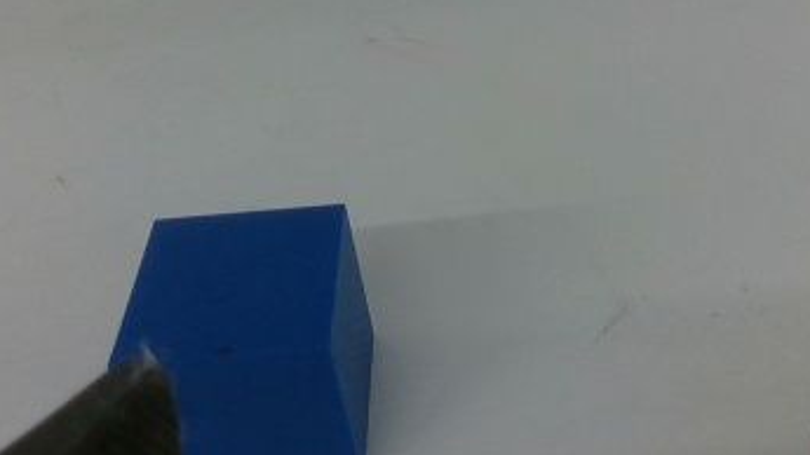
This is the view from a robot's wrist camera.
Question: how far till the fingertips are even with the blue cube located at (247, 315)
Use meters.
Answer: 0.122

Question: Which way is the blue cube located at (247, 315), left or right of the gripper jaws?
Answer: left

